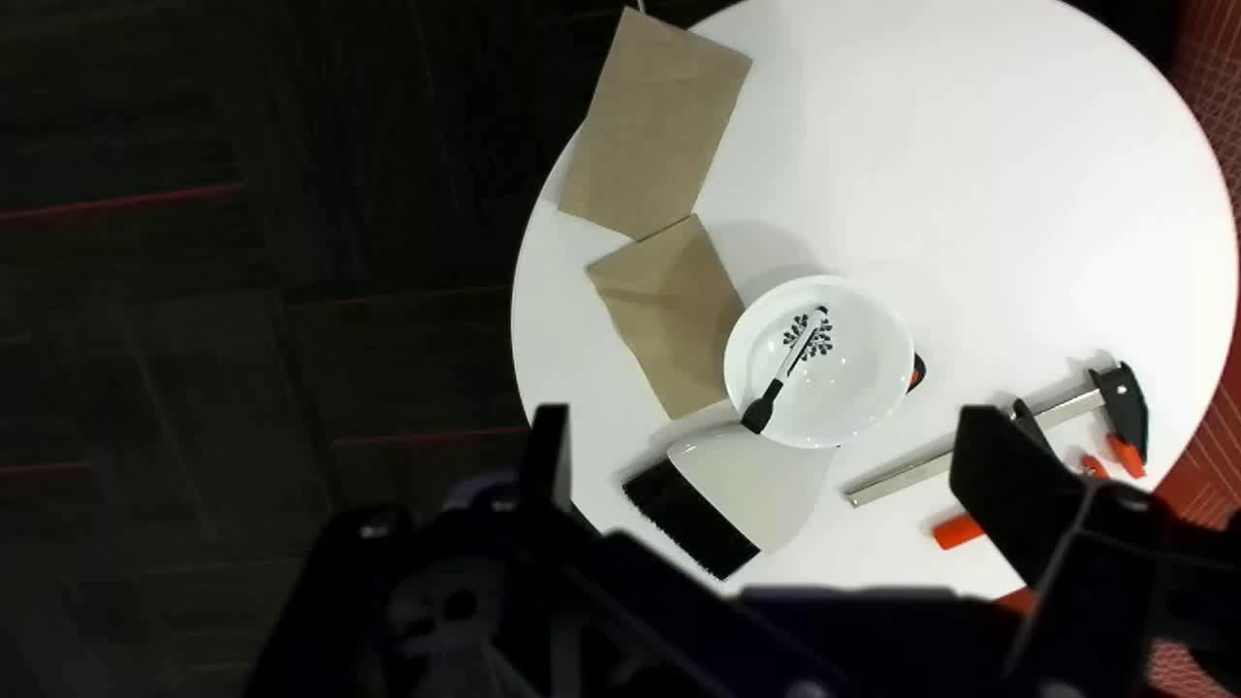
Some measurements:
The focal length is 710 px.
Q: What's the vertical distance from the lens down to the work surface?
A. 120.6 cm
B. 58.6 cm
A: B. 58.6 cm
